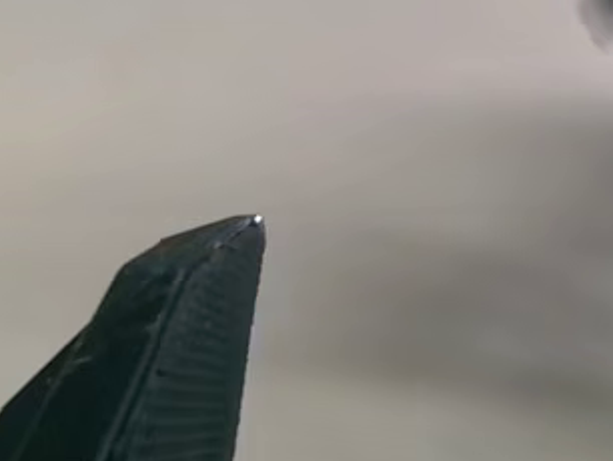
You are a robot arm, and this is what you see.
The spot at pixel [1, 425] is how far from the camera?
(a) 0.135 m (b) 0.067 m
b
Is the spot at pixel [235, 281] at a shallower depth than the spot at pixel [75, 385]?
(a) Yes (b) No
b
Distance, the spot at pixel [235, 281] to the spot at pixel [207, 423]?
0.018 m
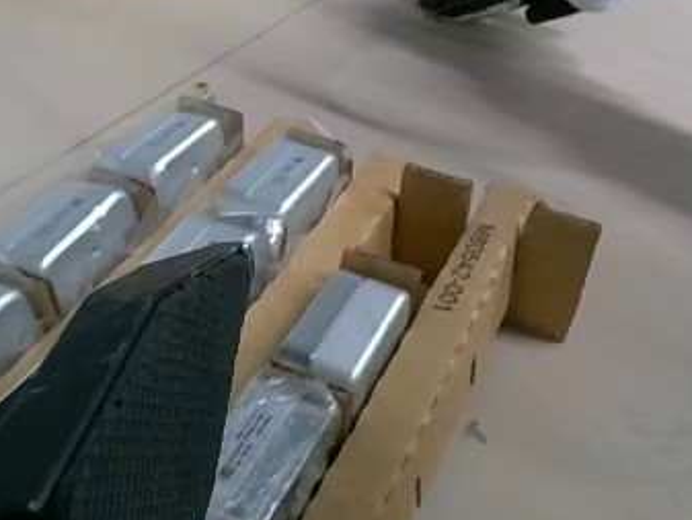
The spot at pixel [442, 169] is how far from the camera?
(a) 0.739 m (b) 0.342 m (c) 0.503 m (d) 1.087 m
b
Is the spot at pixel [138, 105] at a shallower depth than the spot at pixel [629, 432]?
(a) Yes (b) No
b
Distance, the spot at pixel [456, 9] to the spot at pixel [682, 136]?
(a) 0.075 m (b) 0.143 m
b
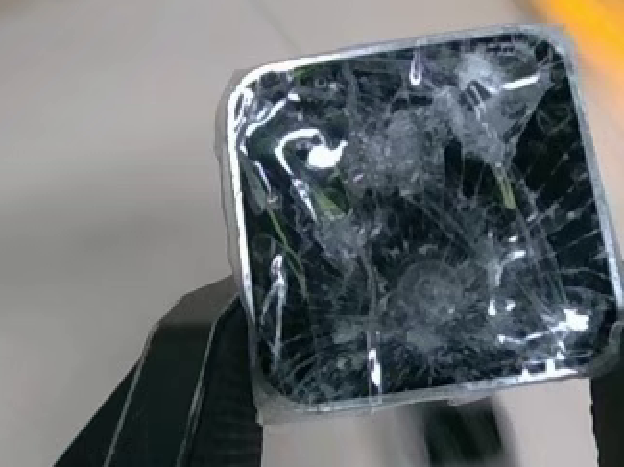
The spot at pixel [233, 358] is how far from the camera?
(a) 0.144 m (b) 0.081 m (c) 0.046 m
b
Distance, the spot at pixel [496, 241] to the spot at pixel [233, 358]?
0.032 m
